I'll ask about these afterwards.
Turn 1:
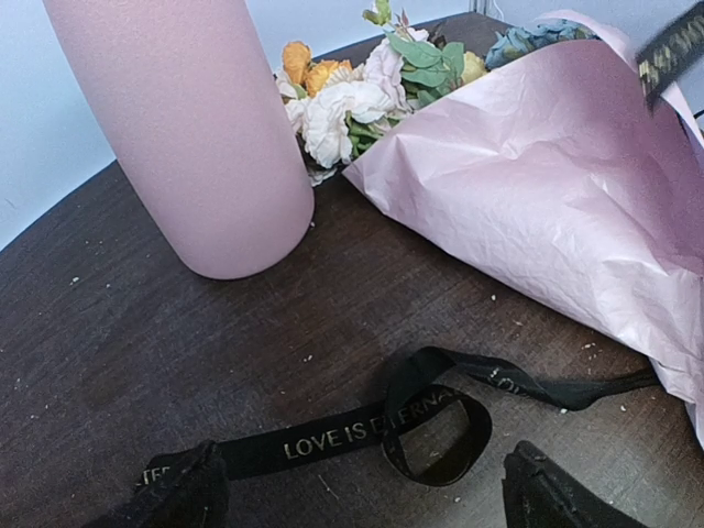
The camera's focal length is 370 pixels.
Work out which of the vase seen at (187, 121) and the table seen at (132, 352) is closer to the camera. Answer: The vase.
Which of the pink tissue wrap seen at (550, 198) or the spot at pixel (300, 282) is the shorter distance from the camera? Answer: The pink tissue wrap seen at (550, 198).
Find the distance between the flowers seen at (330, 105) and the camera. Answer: 25.5 cm.
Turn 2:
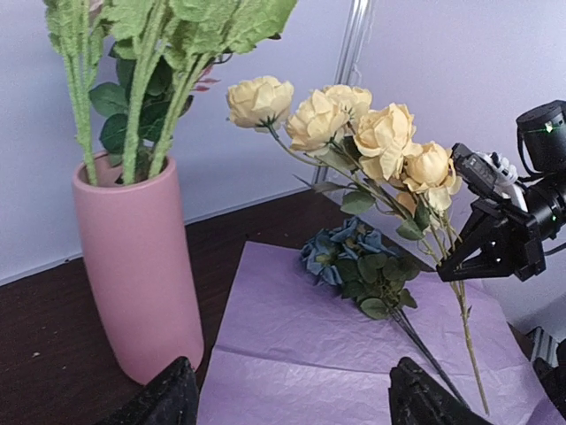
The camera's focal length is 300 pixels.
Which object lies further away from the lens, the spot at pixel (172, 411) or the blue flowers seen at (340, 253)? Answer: The blue flowers seen at (340, 253).
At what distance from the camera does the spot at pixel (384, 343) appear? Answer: 43.2 cm.
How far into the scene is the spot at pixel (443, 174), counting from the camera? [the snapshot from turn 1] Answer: 23.5 cm.
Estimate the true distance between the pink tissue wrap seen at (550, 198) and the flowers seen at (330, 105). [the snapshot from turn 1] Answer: 16.8 cm.
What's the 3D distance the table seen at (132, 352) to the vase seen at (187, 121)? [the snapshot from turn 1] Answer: 18.6 cm.
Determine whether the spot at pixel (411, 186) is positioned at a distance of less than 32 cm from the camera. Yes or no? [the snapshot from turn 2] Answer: Yes.
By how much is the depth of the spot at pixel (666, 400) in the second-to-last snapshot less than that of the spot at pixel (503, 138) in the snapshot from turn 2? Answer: 30.0 cm.
